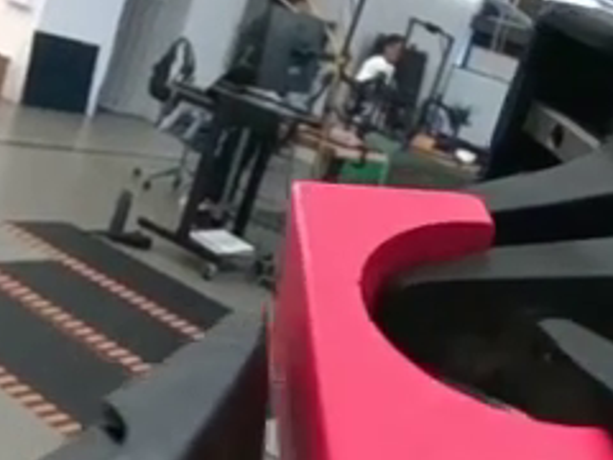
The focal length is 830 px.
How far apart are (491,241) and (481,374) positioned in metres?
0.023

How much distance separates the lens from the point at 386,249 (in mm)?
108

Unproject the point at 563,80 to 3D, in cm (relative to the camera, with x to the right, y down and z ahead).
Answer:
(6.7, -3.9, 21.1)

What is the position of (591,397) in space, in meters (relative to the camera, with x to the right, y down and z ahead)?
(0.031, 0.018, 0.088)

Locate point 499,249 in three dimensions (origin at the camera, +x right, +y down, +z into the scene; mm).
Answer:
(28, 3, 120)

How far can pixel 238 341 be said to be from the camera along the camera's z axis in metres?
0.094

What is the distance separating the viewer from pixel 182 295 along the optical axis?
374.5 centimetres

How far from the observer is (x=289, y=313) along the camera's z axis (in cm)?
10.4

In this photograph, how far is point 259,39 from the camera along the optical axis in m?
4.085

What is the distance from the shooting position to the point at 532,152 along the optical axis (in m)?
0.220

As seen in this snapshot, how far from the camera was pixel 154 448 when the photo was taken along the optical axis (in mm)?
68

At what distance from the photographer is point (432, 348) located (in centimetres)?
11.3

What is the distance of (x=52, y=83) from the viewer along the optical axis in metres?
5.988

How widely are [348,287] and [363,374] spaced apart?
0.016 m
